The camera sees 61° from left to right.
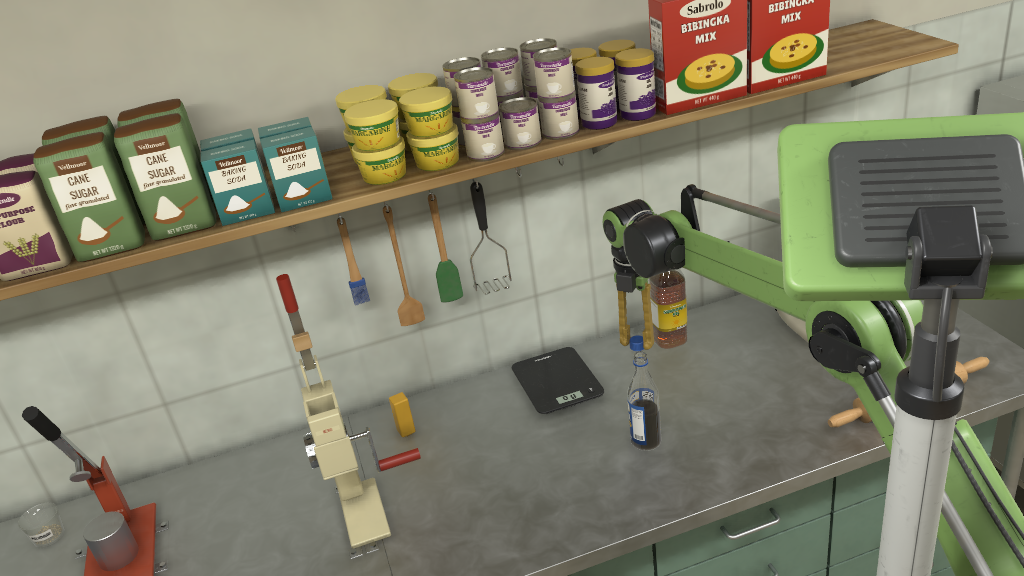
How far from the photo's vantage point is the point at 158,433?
199.3 cm

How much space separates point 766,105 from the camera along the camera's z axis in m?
2.117

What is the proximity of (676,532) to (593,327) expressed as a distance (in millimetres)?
671

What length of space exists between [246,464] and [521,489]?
661 millimetres

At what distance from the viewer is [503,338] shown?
2.181 m

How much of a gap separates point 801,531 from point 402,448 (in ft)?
3.021

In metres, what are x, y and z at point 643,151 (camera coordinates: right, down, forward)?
(0.311, -0.323, 2.065)

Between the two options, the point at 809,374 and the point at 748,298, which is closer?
the point at 809,374

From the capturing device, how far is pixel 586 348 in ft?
7.319

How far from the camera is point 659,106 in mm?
1756

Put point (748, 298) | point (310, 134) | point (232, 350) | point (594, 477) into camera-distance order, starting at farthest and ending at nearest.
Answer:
point (748, 298), point (232, 350), point (594, 477), point (310, 134)

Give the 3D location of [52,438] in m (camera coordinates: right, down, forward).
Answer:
(-0.847, 0.277, 1.606)

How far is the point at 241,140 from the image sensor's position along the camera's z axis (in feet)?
5.146

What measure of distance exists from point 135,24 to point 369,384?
949 millimetres

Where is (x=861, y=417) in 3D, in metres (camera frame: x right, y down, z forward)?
(0.743, 0.275, 1.854)

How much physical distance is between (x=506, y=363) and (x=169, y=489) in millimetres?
843

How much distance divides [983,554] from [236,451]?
1.594 m

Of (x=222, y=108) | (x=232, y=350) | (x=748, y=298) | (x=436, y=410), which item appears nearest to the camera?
(x=222, y=108)

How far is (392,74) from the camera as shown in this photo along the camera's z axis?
5.880 ft

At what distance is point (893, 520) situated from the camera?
888 mm

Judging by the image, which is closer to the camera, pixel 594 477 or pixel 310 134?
pixel 310 134

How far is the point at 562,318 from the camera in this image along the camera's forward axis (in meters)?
2.211

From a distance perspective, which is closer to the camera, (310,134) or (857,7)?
(310,134)
